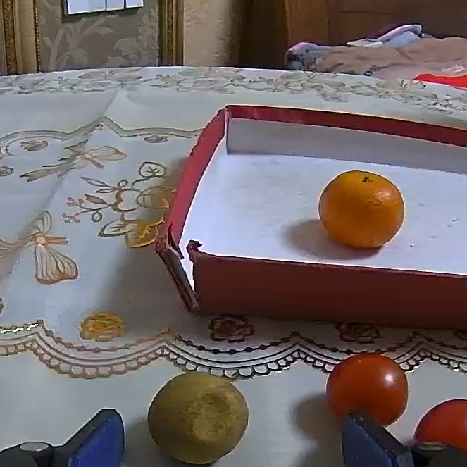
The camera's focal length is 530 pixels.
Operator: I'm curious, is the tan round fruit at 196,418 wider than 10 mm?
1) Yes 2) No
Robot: 1
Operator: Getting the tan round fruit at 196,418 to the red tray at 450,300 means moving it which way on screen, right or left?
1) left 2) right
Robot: 2
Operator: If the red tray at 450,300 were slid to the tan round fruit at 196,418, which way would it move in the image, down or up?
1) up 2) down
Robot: 2
